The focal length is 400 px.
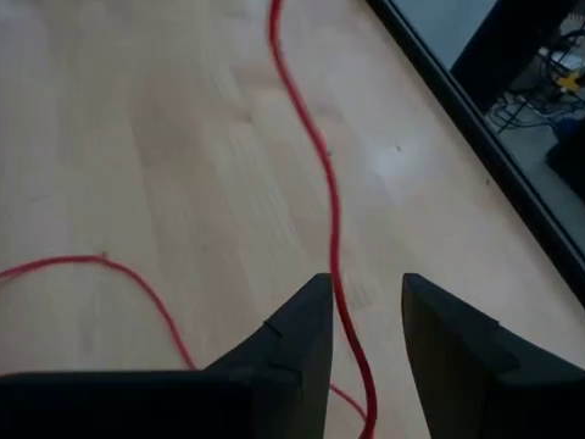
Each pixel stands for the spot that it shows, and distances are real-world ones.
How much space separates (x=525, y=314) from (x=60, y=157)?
332 millimetres

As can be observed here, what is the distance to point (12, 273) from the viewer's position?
0.208m

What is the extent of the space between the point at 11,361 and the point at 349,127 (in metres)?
0.275

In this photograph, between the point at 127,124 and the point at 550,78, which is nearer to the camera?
the point at 127,124

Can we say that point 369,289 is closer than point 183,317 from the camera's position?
No

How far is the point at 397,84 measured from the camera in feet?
1.328

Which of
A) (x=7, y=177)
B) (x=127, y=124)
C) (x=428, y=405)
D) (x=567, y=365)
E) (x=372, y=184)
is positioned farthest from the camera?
(x=372, y=184)

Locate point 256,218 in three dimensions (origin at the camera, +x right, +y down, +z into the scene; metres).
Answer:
(-0.023, 0.000, 0.263)

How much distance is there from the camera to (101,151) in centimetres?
26.2

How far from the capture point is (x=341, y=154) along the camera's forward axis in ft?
1.055

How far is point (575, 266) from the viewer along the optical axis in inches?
11.83

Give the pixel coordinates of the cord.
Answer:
(334, 220)

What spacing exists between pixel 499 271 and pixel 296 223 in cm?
16.5

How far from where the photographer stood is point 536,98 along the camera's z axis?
6.941ft

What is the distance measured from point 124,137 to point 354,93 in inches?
8.17

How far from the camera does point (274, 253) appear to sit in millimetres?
253

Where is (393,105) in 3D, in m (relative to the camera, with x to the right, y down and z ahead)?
(0.099, -0.112, 0.380)

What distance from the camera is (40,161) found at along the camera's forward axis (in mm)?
247
